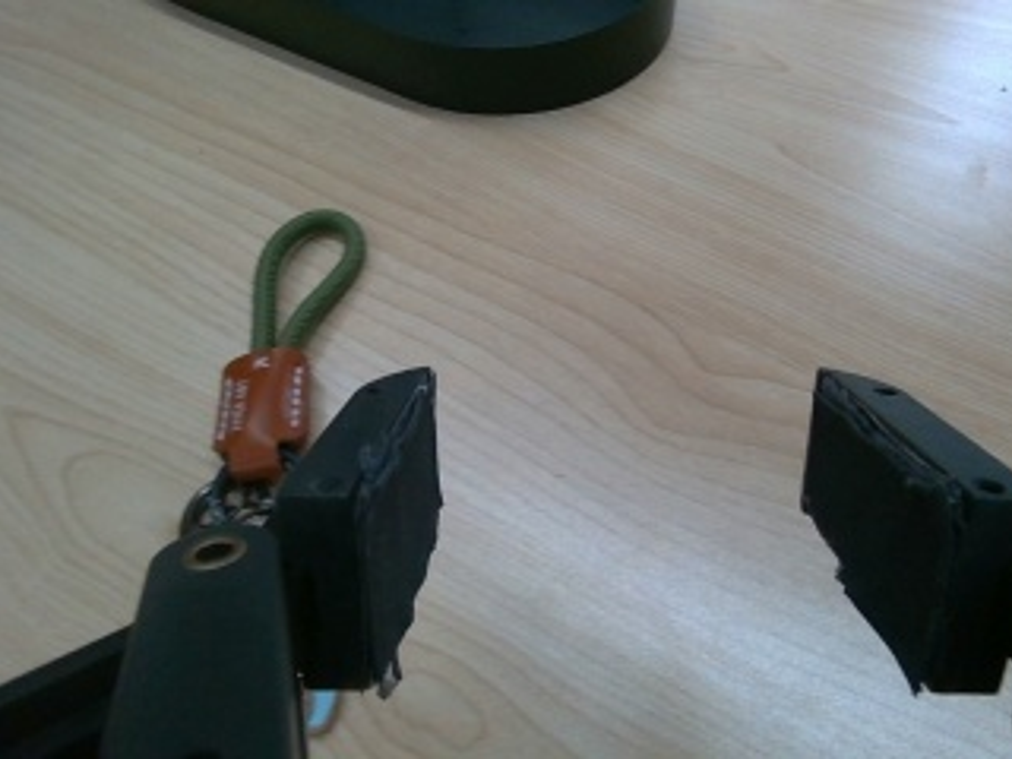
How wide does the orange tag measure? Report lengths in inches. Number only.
1.0
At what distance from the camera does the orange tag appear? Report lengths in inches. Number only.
7.8
